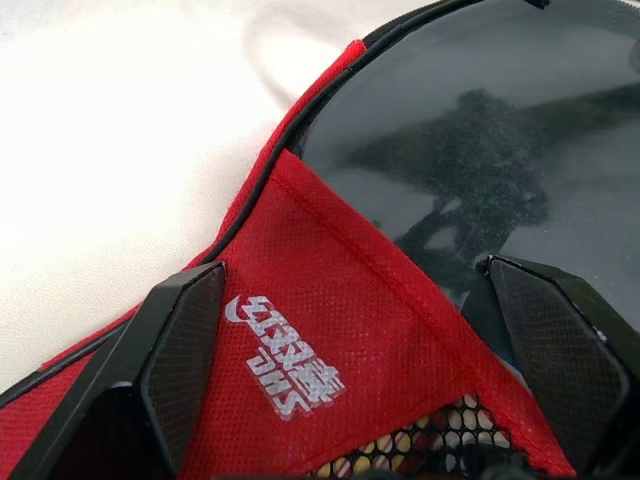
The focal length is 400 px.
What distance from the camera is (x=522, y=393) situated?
0.09 metres

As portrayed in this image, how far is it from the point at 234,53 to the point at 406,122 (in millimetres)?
93

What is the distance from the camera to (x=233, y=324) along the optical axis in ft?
0.31

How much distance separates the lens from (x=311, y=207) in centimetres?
10.9

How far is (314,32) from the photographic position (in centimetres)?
17.6

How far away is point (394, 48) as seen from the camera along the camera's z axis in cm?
12.8

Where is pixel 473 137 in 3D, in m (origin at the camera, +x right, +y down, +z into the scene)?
(0.048, -0.031, 0.118)

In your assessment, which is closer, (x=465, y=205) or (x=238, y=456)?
(x=238, y=456)

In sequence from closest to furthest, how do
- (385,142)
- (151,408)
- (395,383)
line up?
(151,408)
(395,383)
(385,142)

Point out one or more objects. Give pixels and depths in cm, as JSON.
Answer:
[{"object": "paddle", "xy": [481, 171], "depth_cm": 11.4}]

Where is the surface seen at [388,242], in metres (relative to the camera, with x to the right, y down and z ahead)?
(0.019, 0.001, 0.101)

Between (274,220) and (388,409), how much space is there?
56 mm

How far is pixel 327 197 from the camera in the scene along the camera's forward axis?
0.11 m

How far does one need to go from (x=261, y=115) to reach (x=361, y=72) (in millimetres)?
46

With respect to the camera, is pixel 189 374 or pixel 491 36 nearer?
pixel 189 374

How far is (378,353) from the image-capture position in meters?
0.09

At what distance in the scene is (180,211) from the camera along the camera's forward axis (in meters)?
0.13

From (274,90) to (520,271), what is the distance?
0.12m
